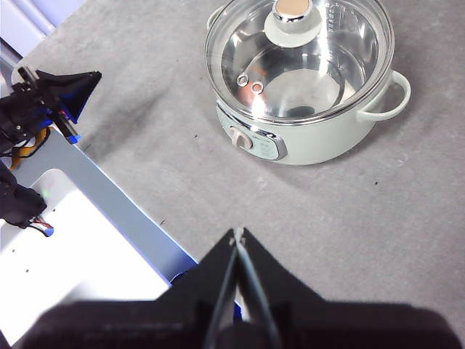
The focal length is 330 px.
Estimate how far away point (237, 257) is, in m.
0.110
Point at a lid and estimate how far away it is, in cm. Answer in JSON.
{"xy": [291, 62], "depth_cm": 53.7}
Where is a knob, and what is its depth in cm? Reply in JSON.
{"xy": [240, 139], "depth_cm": 44.6}
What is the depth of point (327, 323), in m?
0.054
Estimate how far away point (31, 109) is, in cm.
43.5
